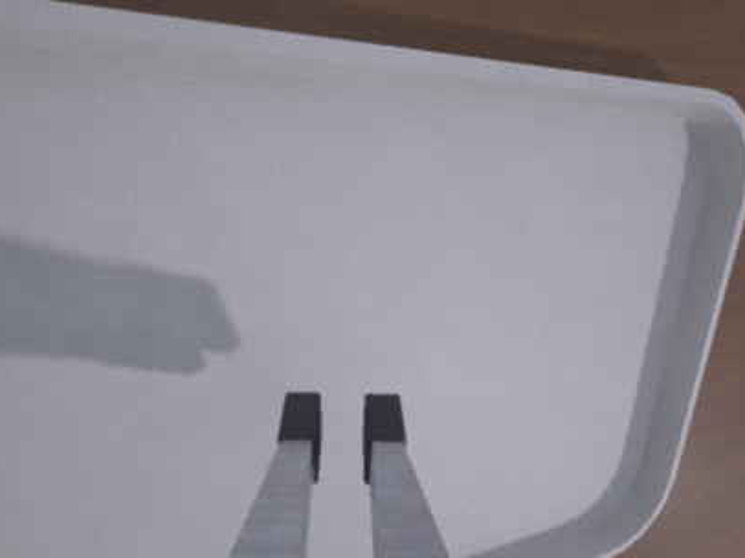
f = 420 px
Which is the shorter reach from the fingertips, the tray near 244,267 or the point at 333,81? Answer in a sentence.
Relative to the fingertips, the closer of the tray near 244,267 and the point at 333,81 is the tray near 244,267.
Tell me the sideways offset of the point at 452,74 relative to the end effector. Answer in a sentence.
With respect to the gripper tips, the lateral displacement of the point at 452,74 is 26 millimetres right.
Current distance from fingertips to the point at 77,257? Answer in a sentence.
Measured from the fingertips, the point at 77,257 is 72 millimetres away.
